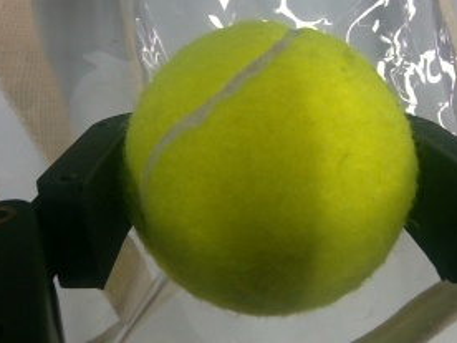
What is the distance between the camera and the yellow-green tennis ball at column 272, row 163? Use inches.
roughly 2.7 in
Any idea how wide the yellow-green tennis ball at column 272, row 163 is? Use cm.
roughly 6.4 cm
